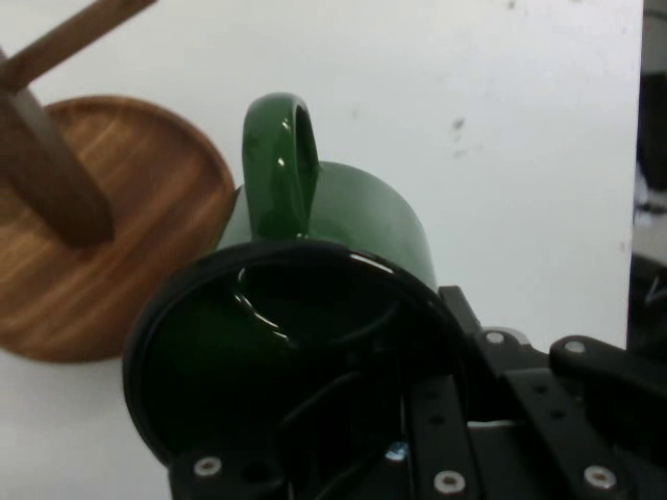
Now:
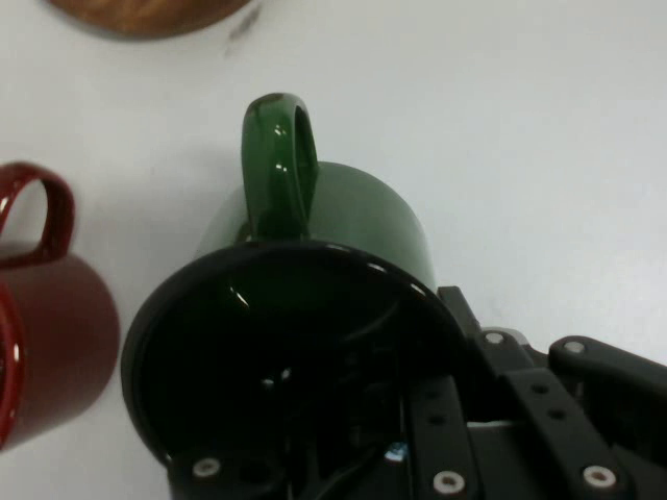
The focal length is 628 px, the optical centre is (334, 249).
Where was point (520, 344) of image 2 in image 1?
on the gripper
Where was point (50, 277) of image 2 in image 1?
out of view
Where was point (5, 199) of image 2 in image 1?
out of view
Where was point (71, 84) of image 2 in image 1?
out of view
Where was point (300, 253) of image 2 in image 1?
moved
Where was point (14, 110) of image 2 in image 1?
out of view
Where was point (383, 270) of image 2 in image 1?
moved
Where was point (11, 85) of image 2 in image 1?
out of view
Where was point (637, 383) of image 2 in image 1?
on the gripper
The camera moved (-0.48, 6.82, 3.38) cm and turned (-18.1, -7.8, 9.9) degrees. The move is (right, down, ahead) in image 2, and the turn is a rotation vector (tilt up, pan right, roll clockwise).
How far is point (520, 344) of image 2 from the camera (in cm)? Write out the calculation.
Same point in image 1: it moves with the camera, so can't triangulate
Depth ~ 15.2 cm
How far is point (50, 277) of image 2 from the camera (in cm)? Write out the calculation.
Same point in image 1: out of view, so can't triangulate
Depth ~ 25.8 cm
